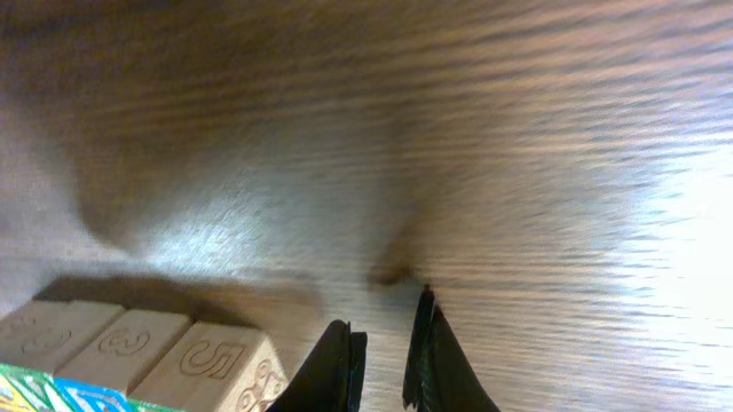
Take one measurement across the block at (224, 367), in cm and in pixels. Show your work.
Actual span ≈ 3.8 cm
Opposite edges: (156, 367), (281, 367)
Apparent span = 281 - 156 = 125 px
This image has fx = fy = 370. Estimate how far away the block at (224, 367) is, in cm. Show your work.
Distance = focal length × actual span / apparent span = 370 × 3.8 / 125 = 11.2 cm
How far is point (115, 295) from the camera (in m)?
0.139
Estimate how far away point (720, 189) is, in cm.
6.4
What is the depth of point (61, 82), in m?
0.096
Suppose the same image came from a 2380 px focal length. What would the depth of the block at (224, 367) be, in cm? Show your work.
Distance = focal length × actual span / apparent span = 2380 × 3.8 / 125 = 72.4 cm
